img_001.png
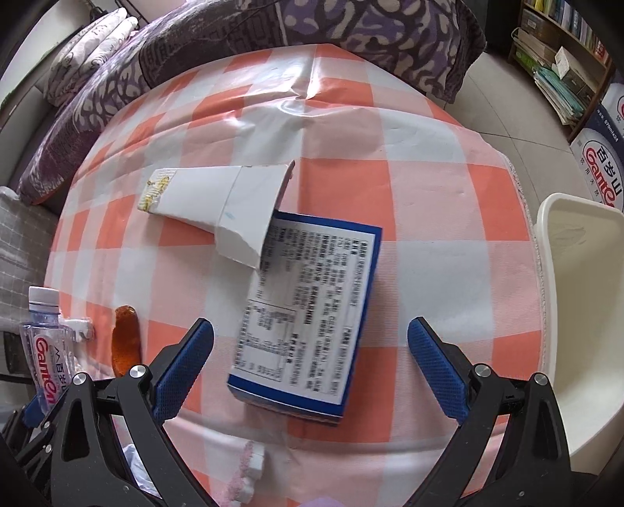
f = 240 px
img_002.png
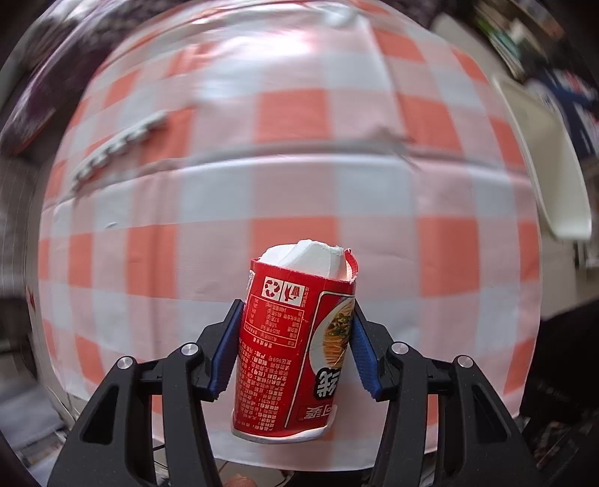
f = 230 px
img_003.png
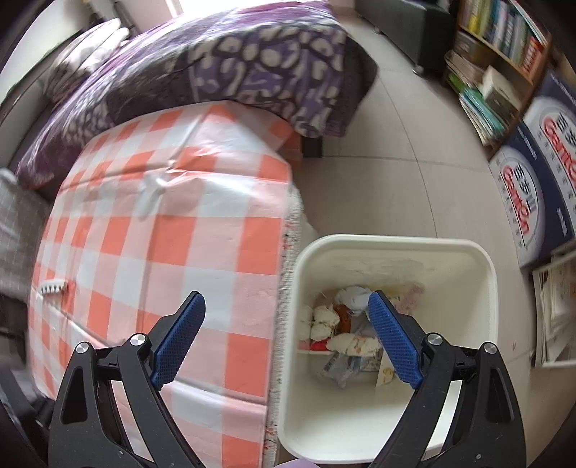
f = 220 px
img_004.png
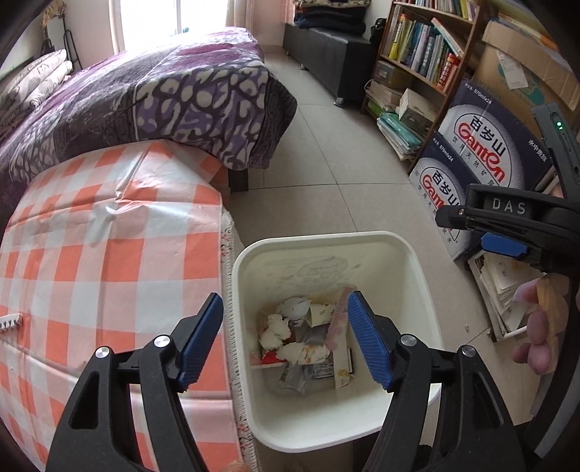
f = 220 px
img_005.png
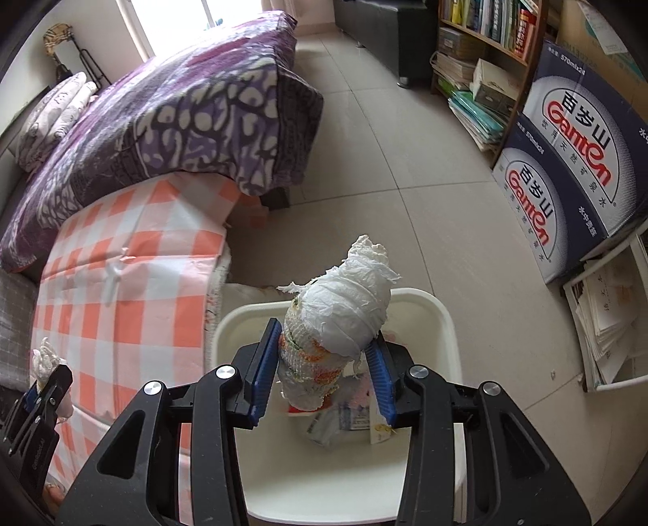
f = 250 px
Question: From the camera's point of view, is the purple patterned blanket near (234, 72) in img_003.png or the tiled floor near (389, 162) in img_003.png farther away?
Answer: the tiled floor

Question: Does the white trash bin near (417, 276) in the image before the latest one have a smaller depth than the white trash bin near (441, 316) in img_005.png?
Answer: no

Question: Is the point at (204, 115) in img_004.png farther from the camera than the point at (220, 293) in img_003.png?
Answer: yes

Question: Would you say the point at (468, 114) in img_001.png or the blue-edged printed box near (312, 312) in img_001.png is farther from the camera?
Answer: the point at (468, 114) in img_001.png

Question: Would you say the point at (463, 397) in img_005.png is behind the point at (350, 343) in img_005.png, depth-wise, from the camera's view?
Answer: no

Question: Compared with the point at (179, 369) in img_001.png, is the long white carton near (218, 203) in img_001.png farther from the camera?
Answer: yes

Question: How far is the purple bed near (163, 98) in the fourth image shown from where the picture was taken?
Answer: 32.7 cm

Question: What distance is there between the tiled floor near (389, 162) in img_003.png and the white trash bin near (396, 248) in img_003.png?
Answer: 44.3 cm

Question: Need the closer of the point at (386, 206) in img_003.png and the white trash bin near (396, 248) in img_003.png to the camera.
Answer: the white trash bin near (396, 248) in img_003.png

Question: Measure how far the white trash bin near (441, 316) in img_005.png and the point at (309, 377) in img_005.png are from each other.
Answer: 15.3 cm

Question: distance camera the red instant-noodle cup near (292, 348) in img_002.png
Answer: 9.0 cm

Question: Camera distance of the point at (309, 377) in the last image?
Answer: 10.3 cm

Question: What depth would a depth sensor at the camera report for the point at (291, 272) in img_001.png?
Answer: 11.1 cm

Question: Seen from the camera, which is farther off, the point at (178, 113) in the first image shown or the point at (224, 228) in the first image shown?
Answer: the point at (178, 113) in the first image shown

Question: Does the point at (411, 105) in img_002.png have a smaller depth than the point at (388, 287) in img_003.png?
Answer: yes

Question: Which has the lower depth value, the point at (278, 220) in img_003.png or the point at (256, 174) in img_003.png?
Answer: the point at (278, 220) in img_003.png

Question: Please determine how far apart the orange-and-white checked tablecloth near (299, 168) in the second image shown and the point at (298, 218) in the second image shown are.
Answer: 3.9 cm

